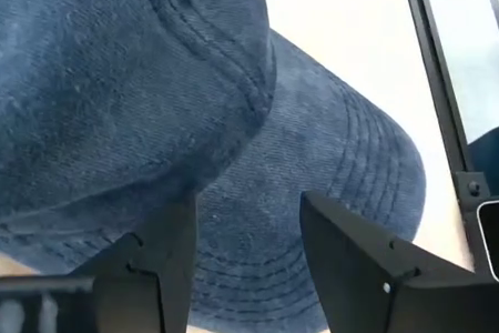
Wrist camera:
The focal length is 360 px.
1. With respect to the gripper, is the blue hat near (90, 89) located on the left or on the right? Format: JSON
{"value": "left"}
